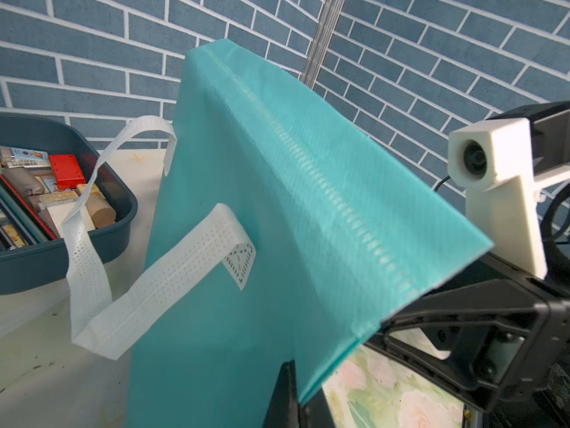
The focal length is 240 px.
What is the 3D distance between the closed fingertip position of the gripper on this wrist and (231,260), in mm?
53

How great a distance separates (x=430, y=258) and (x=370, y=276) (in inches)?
0.63

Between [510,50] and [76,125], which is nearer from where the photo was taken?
[76,125]

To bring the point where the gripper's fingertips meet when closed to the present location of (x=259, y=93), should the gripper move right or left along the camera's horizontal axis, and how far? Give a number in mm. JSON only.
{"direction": "left", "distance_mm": 18}

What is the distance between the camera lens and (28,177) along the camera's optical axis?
324mm

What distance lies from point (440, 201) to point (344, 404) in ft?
0.974

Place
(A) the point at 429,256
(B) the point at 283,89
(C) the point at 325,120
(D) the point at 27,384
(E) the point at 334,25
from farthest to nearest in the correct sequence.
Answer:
(E) the point at 334,25 → (D) the point at 27,384 → (B) the point at 283,89 → (C) the point at 325,120 → (A) the point at 429,256

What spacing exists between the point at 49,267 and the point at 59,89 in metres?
0.310

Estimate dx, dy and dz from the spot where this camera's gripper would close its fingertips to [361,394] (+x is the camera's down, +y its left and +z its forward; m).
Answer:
(0.157, -0.093, 0.194)

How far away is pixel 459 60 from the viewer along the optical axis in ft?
1.808

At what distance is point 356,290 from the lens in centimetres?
6.1

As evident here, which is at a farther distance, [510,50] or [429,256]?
[510,50]

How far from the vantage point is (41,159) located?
37.1cm

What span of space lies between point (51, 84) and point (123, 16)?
0.490ft

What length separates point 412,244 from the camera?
63 mm

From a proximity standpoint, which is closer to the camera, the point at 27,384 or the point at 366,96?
the point at 27,384

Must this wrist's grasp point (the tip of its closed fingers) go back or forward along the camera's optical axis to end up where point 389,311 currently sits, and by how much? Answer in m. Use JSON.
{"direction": "back", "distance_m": 0.035}

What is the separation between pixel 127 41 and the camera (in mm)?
440

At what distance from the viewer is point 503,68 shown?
0.505m

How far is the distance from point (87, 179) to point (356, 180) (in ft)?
1.413

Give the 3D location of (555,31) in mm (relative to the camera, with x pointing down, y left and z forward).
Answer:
(-324, -516, 451)

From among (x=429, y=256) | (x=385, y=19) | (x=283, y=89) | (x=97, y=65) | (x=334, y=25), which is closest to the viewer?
(x=429, y=256)

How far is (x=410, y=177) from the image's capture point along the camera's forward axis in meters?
0.076

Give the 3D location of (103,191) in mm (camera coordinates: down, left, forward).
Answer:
(-29, 254, 354)

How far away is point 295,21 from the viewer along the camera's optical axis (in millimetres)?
653

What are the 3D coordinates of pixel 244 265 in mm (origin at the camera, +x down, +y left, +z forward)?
(23, 18, 110)

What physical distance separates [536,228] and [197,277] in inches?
7.06
